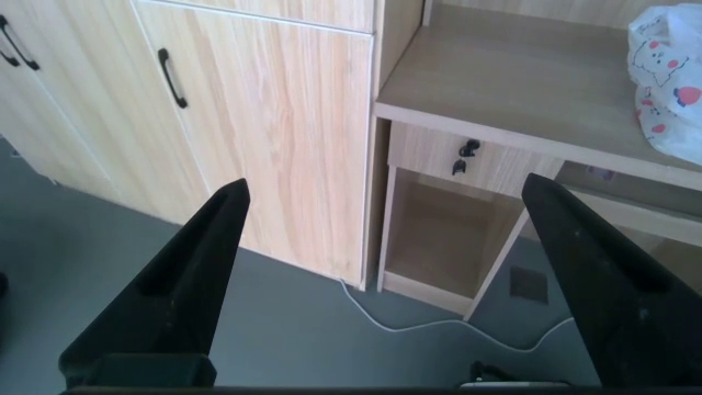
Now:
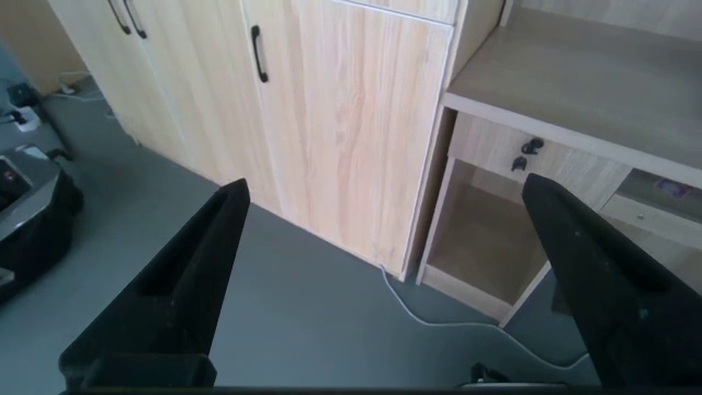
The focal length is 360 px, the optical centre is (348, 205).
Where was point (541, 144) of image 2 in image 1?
[477, 145]
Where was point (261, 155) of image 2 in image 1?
[195, 183]
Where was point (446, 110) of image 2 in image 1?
[379, 120]
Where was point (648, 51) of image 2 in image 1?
[564, 40]
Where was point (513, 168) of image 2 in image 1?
[454, 171]
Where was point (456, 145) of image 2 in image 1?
[395, 154]
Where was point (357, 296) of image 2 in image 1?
[319, 314]
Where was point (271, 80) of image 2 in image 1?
[190, 105]
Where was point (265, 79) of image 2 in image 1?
[184, 104]
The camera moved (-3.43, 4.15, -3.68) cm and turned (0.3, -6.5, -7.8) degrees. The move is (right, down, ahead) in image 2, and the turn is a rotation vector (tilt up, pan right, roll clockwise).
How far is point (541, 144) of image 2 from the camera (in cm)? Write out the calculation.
Match in image 1: (477, 145)
Lens distortion: small
Corrected for the turn = (477, 145) rotated by (-0.3, 6.5, 7.8) degrees = (532, 166)
Parallax in y = 166 − 144 = 22 px
Pixels from centre = 166 − 205 = -39 px
Depth = (focal length × move down − pixels from centre × move ahead) / parallax = (360 × 4.15 − (-39) × (-3.68)) / 22 = (1494 − 143.52) / 22 = 1350.48 / 22 = 61.4 cm
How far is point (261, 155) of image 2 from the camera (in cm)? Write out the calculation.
Match in image 1: (195, 183)
Lens distortion: small
Corrected for the turn = (195, 183) rotated by (-0.3, 6.5, 7.8) degrees = (245, 169)
Parallax in x = 245 − 261 = -16 px
Pixels from centre = 245 − 348 = -103 px
Depth = (focal length × move right − pixels from centre × move ahead) / parallax = (360 × (-3.43) − (-103) × (-3.68)) / (-16) = (-1234.8 − 379.04) / (-16) = -1613.84 / (-16) = 100.9 cm
